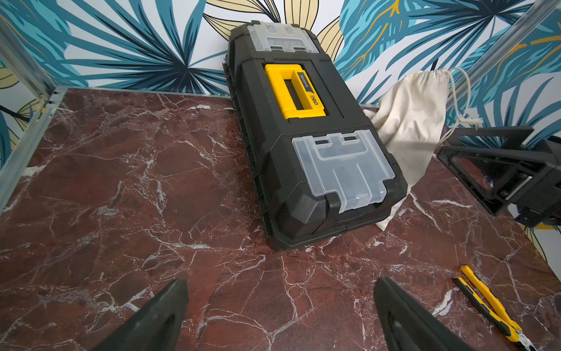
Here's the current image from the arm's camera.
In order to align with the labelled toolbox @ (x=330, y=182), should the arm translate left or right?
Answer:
Right.
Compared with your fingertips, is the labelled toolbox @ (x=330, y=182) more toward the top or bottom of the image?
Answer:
The labelled toolbox @ (x=330, y=182) is nearer the top of the image than the fingertips.
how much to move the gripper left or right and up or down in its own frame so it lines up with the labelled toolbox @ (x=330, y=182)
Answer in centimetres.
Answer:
It's 6.1 centimetres right and 2.8 centimetres down.
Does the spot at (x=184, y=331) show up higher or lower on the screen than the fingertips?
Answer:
The spot at (x=184, y=331) is lower in the frame.
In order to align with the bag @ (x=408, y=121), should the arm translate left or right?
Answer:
Right.
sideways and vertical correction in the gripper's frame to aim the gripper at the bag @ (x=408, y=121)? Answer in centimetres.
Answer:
It's 19.4 centimetres right and 2.2 centimetres up in the gripper's frame.
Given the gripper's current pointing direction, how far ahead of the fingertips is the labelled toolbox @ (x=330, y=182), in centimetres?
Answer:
About 14.9 centimetres along the axis.
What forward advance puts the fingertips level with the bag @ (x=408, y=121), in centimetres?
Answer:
Around 23.7 centimetres forward.
